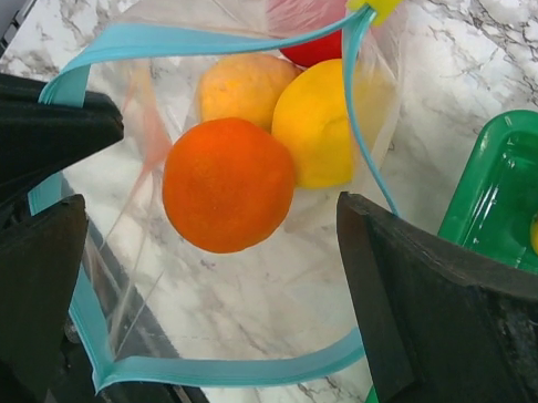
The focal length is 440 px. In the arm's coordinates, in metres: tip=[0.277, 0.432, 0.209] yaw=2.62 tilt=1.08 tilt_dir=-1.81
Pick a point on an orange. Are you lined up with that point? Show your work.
Orange: pixel (228, 175)
Going straight down, the gripper lands at: (347, 206)
Error right in the image ≈ -0.030 m
Error up in the image ≈ 0.016 m
Image right, in the arm's axes = (cos(yaw), sin(yaw)) = (cos(2.62), sin(2.62)) = (-0.867, 0.498)
Image up, in the arm's axes = (-sin(yaw), cos(yaw)) = (-0.498, -0.867)
Move = error right · image right + error up · image up = -0.030 · (-0.867, 0.498) + 0.016 · (-0.498, -0.867) = (0.018, -0.029) m
Target = tip + move = (0.277, 0.432) + (0.018, -0.029) = (0.295, 0.403) m
Length of the move = √(0.018² + (-0.029)²) = 0.034 m
Lined up (within 0.02 m)? 0.034 ≥ 0.02, so no
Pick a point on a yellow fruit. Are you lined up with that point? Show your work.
Yellow fruit: pixel (242, 86)
Going straight down, the gripper lands at: (347, 206)
Error right in the image ≈ -0.044 m
Error up in the image ≈ 0.077 m
Image right, in the arm's axes = (cos(yaw), sin(yaw)) = (cos(2.62), sin(2.62)) = (-0.867, 0.498)
Image up, in the arm's axes = (-sin(yaw), cos(yaw)) = (-0.498, -0.867)
Move = error right · image right + error up · image up = -0.044 · (-0.867, 0.498) + 0.077 · (-0.498, -0.867) = (0.000, -0.089) m
Target = tip + move = (0.277, 0.432) + (0.000, -0.089) = (0.277, 0.343) m
Length of the move = √(0.000² + (-0.089)²) = 0.089 m
Lined up (within 0.02 m)? 0.089 ≥ 0.02, so no
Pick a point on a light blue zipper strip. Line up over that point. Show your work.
Light blue zipper strip: pixel (124, 40)
Going straight down, the gripper lands at: (347, 206)
Error right in the image ≈ 0.003 m
Error up in the image ≈ 0.042 m
Image right, in the arm's axes = (cos(yaw), sin(yaw)) = (cos(2.62), sin(2.62)) = (-0.867, 0.498)
Image up, in the arm's axes = (-sin(yaw), cos(yaw)) = (-0.498, -0.867)
Move = error right · image right + error up · image up = 0.003 · (-0.867, 0.498) + 0.042 · (-0.498, -0.867) = (-0.024, -0.035) m
Target = tip + move = (0.277, 0.432) + (-0.024, -0.035) = (0.253, 0.397) m
Length of the move = √((-0.024)² + (-0.035)²) = 0.042 m
Already lined up (within 0.02 m)? 0.042 ≥ 0.02, so no
